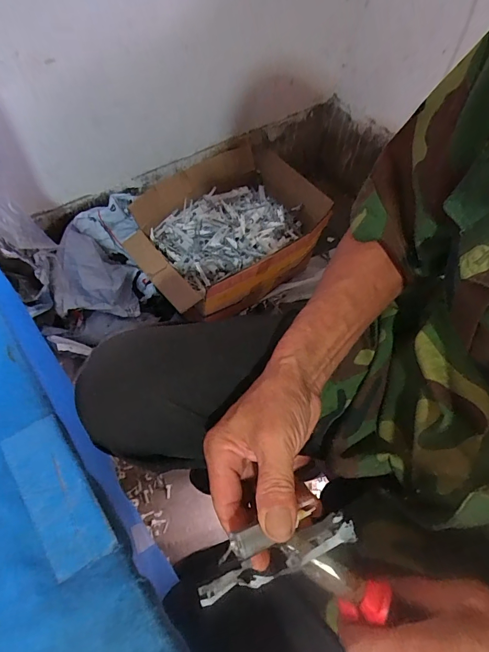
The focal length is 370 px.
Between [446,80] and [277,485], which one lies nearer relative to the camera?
[277,485]

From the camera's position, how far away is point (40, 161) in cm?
84.7

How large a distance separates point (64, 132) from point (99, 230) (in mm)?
226

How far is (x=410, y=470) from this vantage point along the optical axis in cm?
32.4

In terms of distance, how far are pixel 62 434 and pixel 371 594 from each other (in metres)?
0.248

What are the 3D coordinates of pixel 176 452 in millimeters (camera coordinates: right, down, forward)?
(-62, 115, 337)

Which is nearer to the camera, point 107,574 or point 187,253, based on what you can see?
point 107,574

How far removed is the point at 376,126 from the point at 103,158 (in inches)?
31.93

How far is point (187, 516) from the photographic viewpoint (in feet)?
2.737

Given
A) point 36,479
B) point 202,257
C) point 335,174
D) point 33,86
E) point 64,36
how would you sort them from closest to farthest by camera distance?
1. point 36,479
2. point 64,36
3. point 33,86
4. point 202,257
5. point 335,174

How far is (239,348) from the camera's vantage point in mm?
349

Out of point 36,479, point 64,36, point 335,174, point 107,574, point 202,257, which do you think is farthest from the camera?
point 335,174

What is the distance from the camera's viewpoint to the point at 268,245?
3.247 feet

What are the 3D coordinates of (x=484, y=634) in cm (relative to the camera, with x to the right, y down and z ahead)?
(13.3, 17.1, 20.7)

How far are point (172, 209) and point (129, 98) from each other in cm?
26.8

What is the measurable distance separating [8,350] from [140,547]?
435mm

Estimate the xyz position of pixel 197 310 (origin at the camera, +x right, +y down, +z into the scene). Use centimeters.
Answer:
(-11.5, -3.9, 91.1)

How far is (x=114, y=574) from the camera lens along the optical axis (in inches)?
9.78

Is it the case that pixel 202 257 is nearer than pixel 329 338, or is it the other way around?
pixel 329 338

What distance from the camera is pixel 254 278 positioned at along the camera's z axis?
0.917 meters

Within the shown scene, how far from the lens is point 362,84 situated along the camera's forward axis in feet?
3.771

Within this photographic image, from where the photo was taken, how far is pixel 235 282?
87.4 cm

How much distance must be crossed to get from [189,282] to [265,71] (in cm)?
57.1
